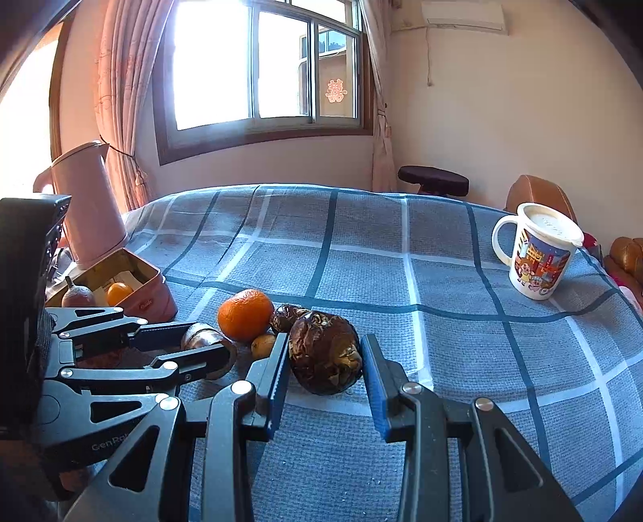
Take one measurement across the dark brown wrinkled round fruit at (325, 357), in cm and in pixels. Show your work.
True size ≈ 3.8 cm
Endpoints: (316, 310), (332, 394)
Size in the image = √((332 − 316)² + (394 − 310)²) = 86 px
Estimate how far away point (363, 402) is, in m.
0.150
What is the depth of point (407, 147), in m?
2.093
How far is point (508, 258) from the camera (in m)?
0.266
